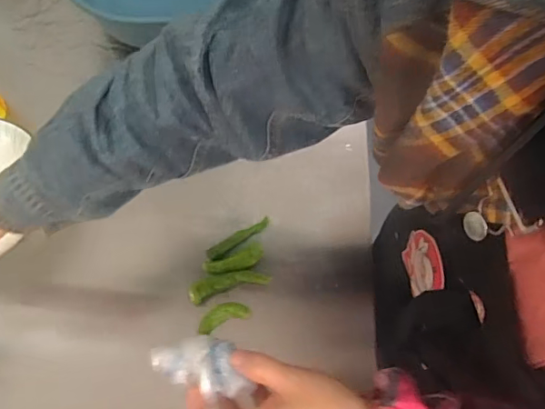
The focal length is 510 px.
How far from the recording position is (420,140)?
240 mm

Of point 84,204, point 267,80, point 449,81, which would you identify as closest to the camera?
point 449,81

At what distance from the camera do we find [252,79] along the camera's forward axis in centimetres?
31.8

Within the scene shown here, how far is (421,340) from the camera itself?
1.661 ft

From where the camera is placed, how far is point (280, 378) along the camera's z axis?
0.35 metres

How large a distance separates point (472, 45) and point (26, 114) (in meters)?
0.72

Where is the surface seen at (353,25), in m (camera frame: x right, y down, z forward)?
(0.042, -0.092, 0.264)

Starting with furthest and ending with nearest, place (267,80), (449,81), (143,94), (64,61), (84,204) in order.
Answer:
(64,61) → (84,204) → (143,94) → (267,80) → (449,81)

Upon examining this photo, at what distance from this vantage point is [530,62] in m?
0.19

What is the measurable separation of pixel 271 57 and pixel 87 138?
0.558 ft

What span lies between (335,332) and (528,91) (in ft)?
2.57

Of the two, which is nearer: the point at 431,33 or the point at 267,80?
the point at 431,33

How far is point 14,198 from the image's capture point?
1.372 feet

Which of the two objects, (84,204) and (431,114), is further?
(84,204)

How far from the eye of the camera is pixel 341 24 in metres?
0.27

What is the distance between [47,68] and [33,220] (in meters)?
0.43

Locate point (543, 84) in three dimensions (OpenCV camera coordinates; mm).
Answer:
(104, -46, 197)

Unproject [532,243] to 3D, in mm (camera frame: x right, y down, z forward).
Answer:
(127, 19, 251)

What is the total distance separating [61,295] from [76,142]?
50.3 centimetres

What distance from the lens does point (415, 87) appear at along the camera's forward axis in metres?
0.24

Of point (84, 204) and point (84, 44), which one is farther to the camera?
point (84, 44)

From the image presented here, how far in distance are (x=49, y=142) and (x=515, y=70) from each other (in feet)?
1.09

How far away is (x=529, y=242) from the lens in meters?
0.25
